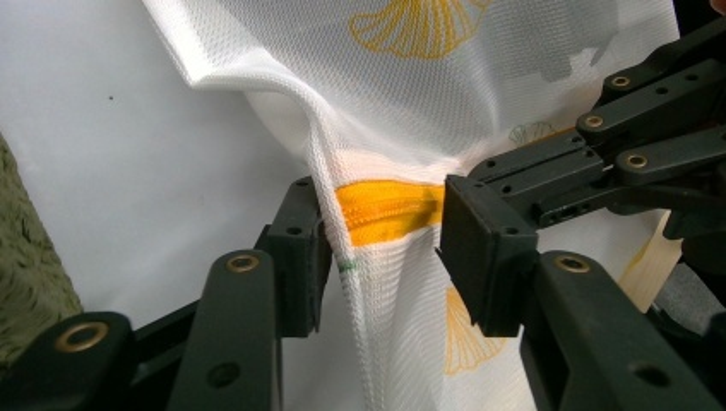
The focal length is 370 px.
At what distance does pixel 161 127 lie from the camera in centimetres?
13.7

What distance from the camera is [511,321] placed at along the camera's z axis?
7.6 cm

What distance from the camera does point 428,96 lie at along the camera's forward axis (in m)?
0.147

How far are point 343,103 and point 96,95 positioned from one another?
0.293ft

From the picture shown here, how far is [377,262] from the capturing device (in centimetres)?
9.1

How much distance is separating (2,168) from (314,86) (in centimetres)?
8.9

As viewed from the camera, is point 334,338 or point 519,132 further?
point 519,132

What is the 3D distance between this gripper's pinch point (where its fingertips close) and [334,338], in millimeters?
45

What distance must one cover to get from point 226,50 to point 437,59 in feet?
0.253

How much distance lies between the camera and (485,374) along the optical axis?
0.457 ft

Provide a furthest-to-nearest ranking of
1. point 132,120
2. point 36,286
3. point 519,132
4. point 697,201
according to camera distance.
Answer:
point 519,132 → point 132,120 → point 697,201 → point 36,286

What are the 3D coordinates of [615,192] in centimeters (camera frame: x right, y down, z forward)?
(7.5, -0.4, 11.0)

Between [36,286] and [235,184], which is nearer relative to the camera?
[36,286]

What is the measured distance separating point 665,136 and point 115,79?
0.195m

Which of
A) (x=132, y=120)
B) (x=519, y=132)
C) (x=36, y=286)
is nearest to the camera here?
(x=36, y=286)

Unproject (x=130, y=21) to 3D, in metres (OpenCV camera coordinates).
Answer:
(-0.095, -0.076, 0.152)

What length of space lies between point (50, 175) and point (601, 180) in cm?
17.2

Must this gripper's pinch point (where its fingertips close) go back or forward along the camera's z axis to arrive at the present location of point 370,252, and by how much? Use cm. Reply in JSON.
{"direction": "back", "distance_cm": 2.3}

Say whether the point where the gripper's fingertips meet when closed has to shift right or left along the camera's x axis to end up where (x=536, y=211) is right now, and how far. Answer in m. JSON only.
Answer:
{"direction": "right", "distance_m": 0.040}

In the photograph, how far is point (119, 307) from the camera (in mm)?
109

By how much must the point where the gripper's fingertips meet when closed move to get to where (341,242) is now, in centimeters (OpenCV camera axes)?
(-1.5, 0.1, -2.7)

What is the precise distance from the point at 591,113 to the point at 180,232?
0.467ft

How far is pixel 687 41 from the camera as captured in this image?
0.412 ft

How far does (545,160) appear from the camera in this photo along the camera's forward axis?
108 mm

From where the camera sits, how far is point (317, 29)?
0.117 metres

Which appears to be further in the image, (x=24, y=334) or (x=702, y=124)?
(x=702, y=124)

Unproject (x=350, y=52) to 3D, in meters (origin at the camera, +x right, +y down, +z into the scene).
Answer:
(-0.004, -0.052, 0.126)
